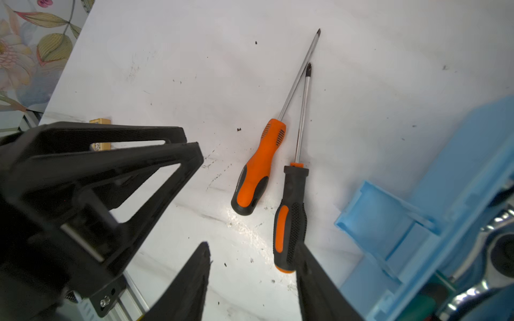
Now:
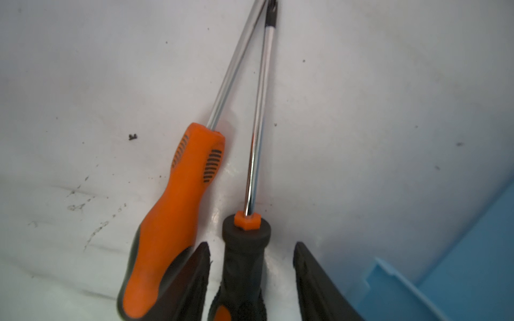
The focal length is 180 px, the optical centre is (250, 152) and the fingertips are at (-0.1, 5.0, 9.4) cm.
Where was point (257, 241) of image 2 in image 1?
[302, 170]
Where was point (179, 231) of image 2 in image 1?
[264, 167]
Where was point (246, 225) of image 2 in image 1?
[296, 165]
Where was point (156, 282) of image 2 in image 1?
[253, 188]
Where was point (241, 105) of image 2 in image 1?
[293, 111]
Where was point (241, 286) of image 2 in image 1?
[293, 194]
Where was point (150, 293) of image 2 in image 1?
[250, 194]
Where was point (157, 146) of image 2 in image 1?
[250, 134]
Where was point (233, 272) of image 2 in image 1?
[289, 187]
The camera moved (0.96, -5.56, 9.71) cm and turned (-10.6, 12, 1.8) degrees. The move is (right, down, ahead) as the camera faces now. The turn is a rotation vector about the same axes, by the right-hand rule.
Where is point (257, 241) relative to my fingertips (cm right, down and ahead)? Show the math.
Same point in image 1: (302, 170)
Lens distortion: small
Without the rotation = (302, 170) rotated by (10.6, -12, -1.8) degrees = (263, 135)
Disparity in y = 135 - 241 = -106 px
Pixels from centre = 135 - 152 = -17 px
Depth = (focal length × move down - pixels from centre × move ahead) / disparity = (180 × (-5.56) - (-17) × 9.71) / (-106) = (-1000.8 - (-165.07)) / (-106) = -835.73 / (-106) = 7.9 cm
Right of the camera ≈ 0.3 cm
Down from the camera ≈ 3.7 cm
Offset = (right, down, depth) - fingertips = (0.3, 3.7, 7.9) - (-0.1, 5.0, 9.4) = (0.4, -1.3, -1.5) cm
Is that point where the fingertips would close? no
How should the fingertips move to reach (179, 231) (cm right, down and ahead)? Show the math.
Same point in image 1: (264, 167)
Lens distortion: small
Without the rotation = (264, 167) rotated by (10.6, -12, -1.8) degrees = (226, 134)
Disparity in y = 134 - 231 = -97 px
Pixels from centre = 134 - 152 = -18 px
Depth = (focal length × move down - pixels from centre × move ahead) / disparity = (180 × (-5.56) - (-18) × 9.71) / (-97) = (-1000.8 - (-174.78)) / (-97) = -826.02 / (-97) = 8.5 cm
Right of the camera ≈ -3.3 cm
Down from the camera ≈ 3.5 cm
Offset = (right, down, depth) - fingertips = (-3.3, 3.5, 8.5) - (-0.1, 5.0, 9.4) = (-3.2, -1.5, -0.9) cm
Is that point where the fingertips would close? maybe
